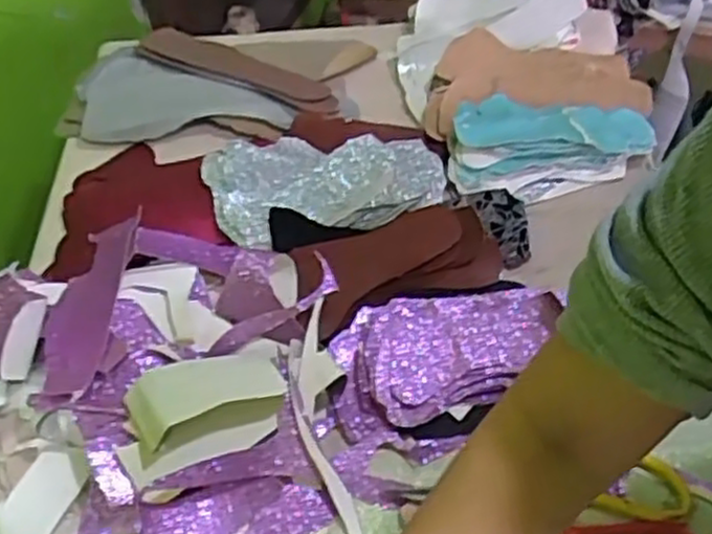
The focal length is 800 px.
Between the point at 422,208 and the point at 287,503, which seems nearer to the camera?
the point at 287,503

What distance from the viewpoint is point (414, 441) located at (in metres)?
0.61

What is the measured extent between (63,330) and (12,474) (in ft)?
0.37

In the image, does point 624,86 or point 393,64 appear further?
point 393,64

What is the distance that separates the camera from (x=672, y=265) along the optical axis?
320 millimetres

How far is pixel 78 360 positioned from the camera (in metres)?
0.61

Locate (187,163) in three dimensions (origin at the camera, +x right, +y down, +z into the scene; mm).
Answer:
(-176, -108, 838)

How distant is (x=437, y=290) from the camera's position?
67.8 centimetres

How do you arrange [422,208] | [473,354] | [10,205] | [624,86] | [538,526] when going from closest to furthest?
[538,526] → [473,354] → [422,208] → [624,86] → [10,205]

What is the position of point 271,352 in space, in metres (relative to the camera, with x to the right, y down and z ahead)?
(-0.066, 0.067, 0.624)

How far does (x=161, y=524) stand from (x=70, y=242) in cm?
30.7

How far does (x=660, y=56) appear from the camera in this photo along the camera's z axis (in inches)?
46.91

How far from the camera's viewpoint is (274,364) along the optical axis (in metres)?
0.60

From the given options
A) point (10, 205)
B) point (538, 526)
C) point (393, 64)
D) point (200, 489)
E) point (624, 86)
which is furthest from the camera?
point (10, 205)

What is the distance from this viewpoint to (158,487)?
553 mm

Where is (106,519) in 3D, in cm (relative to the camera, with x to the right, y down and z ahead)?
(-17.6, 17.9, 56.7)

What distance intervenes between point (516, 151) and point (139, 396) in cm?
42.7

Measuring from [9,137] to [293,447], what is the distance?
879 millimetres

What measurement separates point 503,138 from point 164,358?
1.264 ft

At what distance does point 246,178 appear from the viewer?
749mm

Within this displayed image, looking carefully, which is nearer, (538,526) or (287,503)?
(538,526)

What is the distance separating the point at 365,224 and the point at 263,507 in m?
0.28

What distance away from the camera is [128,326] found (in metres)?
0.63
